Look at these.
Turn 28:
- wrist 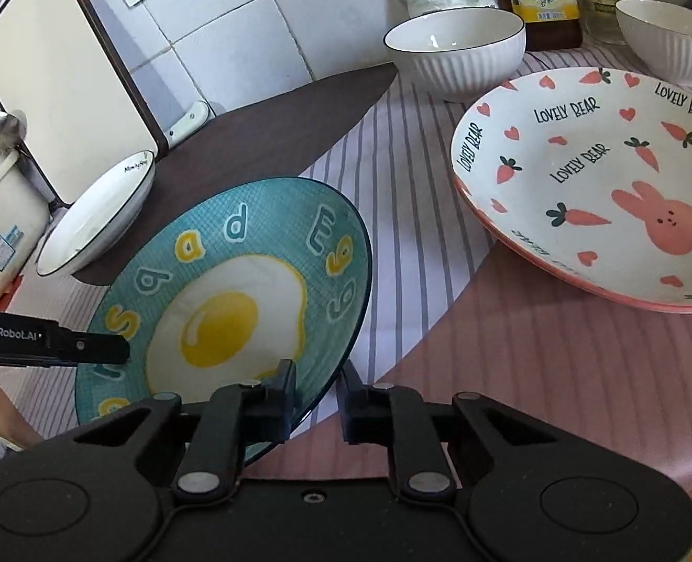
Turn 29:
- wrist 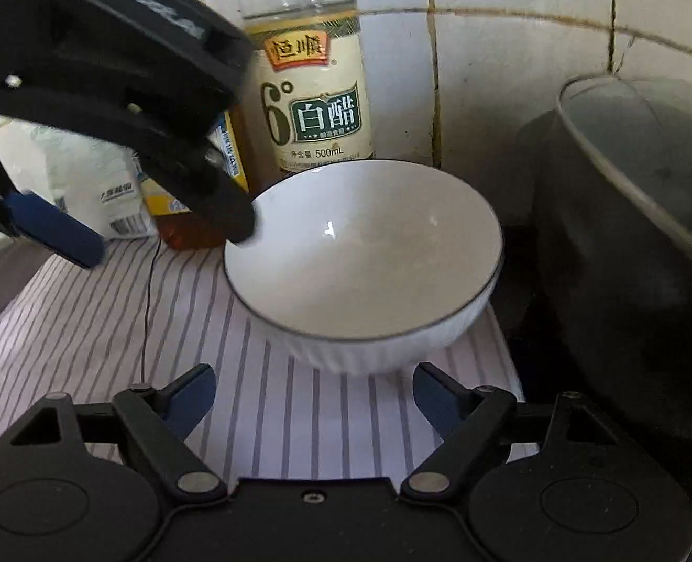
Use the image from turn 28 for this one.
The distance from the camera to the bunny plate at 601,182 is 17.5 cm.
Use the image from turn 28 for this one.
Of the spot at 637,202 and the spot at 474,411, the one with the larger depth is the spot at 637,202.
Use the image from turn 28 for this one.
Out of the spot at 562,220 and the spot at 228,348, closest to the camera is the spot at 562,220.
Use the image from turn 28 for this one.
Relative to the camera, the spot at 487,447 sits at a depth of 6.7 cm.
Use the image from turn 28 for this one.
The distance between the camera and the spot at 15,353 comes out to 11.9 cm.
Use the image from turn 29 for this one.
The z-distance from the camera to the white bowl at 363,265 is 17.9 cm.
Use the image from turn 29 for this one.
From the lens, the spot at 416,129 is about 25.2 cm away.
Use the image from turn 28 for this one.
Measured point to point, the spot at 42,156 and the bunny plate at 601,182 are 68.7 cm apart.
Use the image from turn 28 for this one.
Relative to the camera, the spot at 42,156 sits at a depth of 44.9 cm.
